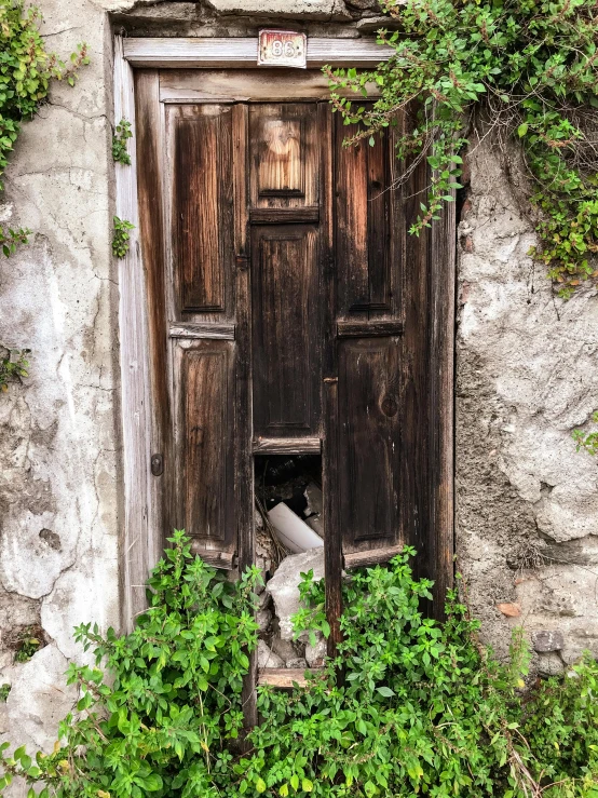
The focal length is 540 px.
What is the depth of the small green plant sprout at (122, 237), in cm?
211.1
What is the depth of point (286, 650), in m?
2.40
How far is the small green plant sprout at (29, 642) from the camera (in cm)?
212.1
